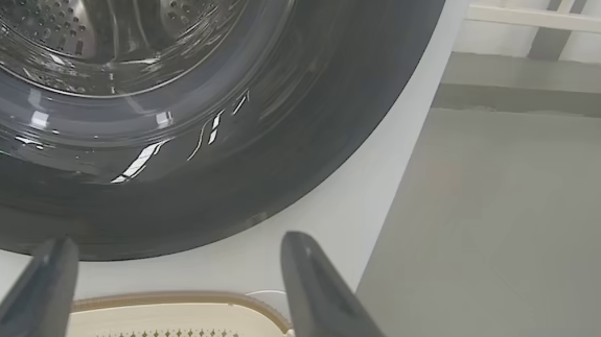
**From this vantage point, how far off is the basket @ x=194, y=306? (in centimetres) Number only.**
52.4

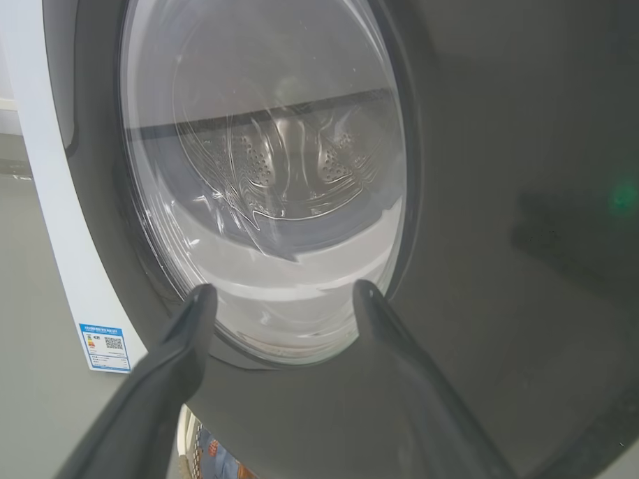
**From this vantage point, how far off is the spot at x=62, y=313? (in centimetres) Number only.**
66.0

